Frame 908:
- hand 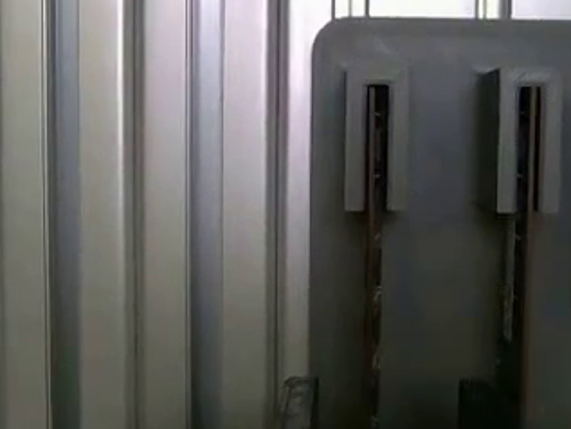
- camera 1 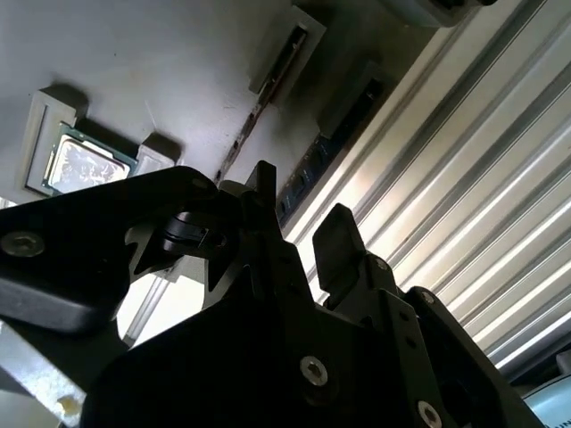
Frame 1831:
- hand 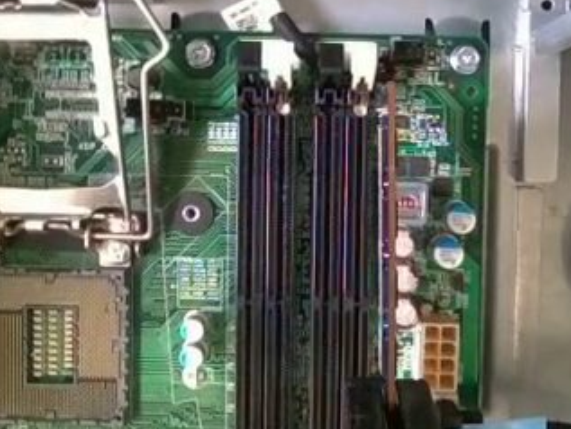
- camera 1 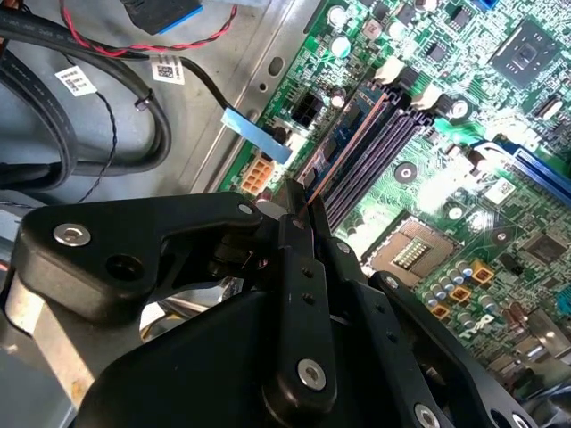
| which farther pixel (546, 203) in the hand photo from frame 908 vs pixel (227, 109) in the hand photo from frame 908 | pixel (227, 109) in the hand photo from frame 908 |
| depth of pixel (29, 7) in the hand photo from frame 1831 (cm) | 17.0 |
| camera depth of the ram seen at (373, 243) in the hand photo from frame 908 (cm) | 18.1 |
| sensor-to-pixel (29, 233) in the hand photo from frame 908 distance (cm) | 20.0 |
